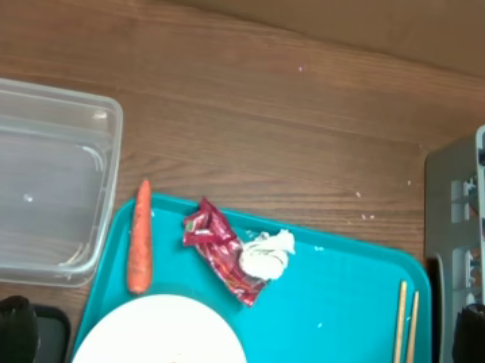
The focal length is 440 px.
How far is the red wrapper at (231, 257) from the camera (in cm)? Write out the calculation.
Real span ≈ 12.0 cm
Opposite edges: (190, 216), (262, 288)
Apparent span = √((262 − 190)² + (288 − 216)²) = 102 px
Depth = focal length × real span ÷ apparent span = 440 × 12.0 ÷ 102 = 51.8 cm
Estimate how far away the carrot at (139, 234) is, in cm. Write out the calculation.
Real span ≈ 12.0 cm
Opposite edges: (139, 186), (139, 293)
Apparent span = 293 − 186 = 107 px
Depth = focal length × real span ÷ apparent span = 440 × 12.0 ÷ 107 = 49.3 cm
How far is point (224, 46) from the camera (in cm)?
65.2
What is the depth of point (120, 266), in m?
0.50
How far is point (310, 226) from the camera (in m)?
0.58
